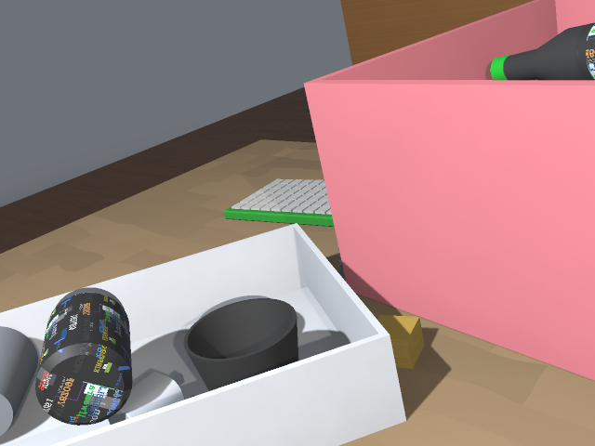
From the jar at (85, 359) to the spot at (193, 347) it is 8 centimetres.
From the spot at (25, 358) to the spot at (462, 146) it is 43 centimetres.
From the spot at (306, 158) to the spot at (99, 414) it is 77 centimetres.
From the spot at (118, 206) to the spot at (340, 408) it is 79 centimetres.
The depth of the jar at (85, 359) is 48 centimetres.
The estimated depth of the spot at (462, 146) from the camera is 51 centimetres.
For the spot at (340, 408) versus the spot at (25, 358), closer to the camera is the spot at (340, 408).
Along the camera's viewing axis, the spot at (99, 414) is 50 centimetres out.
